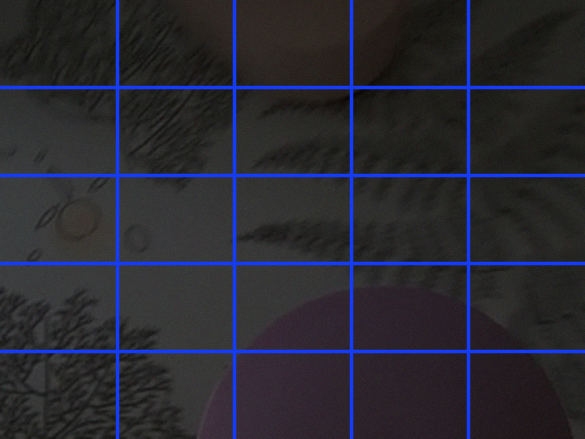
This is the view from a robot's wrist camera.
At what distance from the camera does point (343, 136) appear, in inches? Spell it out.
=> seven inches
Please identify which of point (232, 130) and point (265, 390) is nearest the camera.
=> point (265, 390)
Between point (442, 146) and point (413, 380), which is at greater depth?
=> point (442, 146)
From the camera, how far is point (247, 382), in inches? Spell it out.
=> three inches
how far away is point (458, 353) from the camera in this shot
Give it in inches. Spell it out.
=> three inches
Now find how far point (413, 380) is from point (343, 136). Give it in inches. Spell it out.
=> four inches
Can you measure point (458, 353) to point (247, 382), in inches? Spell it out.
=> one inch
